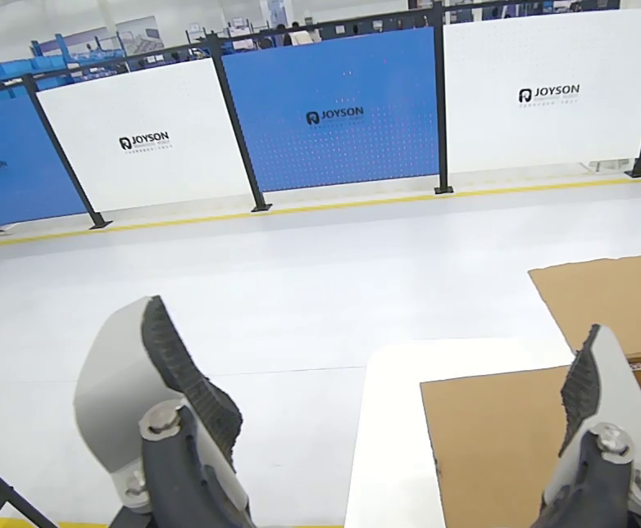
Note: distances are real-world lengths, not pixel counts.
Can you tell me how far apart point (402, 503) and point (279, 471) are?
3.039 ft

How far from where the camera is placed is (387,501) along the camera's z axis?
36.4cm

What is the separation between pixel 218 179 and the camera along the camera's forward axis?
3228 mm

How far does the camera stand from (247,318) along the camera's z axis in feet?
6.374

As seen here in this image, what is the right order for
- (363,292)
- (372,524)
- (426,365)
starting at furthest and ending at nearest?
(363,292)
(426,365)
(372,524)

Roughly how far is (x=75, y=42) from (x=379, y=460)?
37.050ft

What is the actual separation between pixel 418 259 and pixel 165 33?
9240 millimetres

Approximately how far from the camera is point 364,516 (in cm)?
35.5

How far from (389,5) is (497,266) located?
842.2cm

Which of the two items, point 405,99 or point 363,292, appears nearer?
point 363,292

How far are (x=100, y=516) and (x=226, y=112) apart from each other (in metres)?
2.547

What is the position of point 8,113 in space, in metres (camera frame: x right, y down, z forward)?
(-2.297, -1.109, 3.260)

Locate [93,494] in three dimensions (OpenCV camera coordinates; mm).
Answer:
(-724, 726, 1249)

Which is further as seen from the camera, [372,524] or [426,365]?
[426,365]

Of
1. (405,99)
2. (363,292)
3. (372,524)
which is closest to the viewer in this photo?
(372,524)

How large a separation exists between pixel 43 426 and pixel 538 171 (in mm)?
3291

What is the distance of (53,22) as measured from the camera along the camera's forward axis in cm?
906.3

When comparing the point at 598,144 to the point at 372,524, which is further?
the point at 598,144

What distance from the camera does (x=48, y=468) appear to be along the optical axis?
4.550ft

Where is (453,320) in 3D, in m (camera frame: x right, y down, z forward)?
(0.574, 0.241, 1.631)

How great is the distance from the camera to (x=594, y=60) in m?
2.332

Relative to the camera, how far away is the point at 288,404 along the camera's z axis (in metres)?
1.408

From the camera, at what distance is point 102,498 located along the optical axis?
4.030 ft
